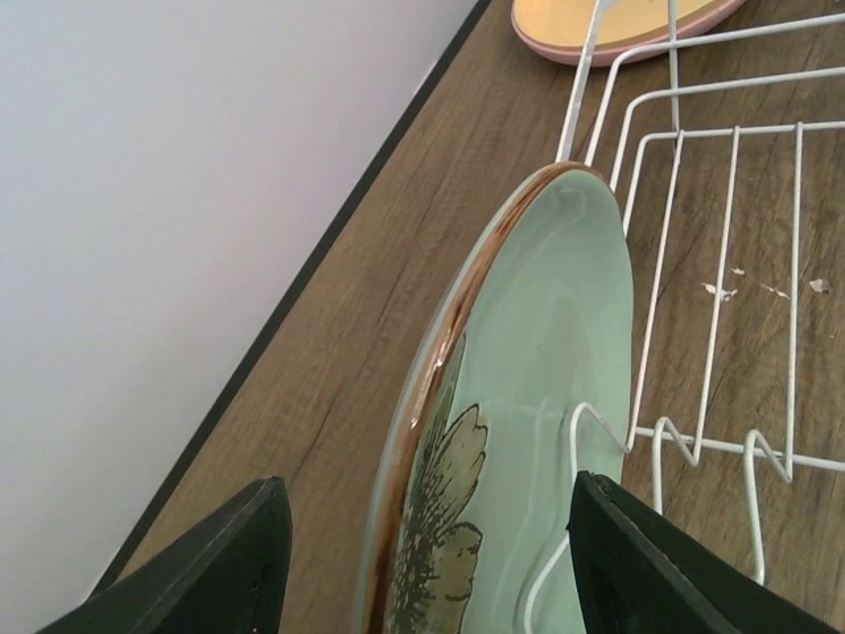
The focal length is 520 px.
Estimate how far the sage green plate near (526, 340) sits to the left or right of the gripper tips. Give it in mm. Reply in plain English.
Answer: It comes to 28 mm to the right.
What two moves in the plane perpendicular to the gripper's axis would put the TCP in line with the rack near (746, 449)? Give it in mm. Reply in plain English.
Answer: It's 128 mm to the right and 63 mm down.
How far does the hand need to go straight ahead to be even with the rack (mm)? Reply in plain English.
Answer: The rack is 95 mm ahead.
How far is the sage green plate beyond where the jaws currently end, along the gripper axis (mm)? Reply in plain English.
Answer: Approx. 63 mm.
